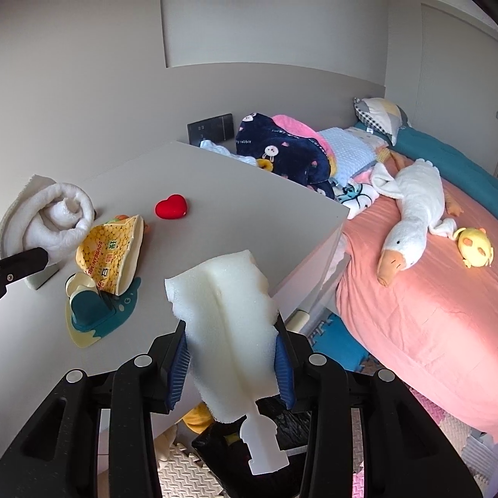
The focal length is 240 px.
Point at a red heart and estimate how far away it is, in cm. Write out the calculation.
Location: (171, 207)
Edges: (157, 217), (186, 201)
Size in pixels = sqrt((186 - 157)^2 + (217 - 201)^2) = 33 px
Physical size: about 4.7 cm
Distance from the camera = focal length * physical size / size in pixels = 240 * 4.7 / 33 = 34.2 cm
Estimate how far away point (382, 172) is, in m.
0.805
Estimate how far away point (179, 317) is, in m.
0.111
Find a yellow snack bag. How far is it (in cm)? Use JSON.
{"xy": [112, 253], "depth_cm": 26.3}
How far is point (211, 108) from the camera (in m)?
0.603
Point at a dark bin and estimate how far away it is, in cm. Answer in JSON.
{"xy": [288, 425], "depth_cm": 66.8}
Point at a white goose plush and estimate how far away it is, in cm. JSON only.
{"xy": [411, 214], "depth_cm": 64.9}
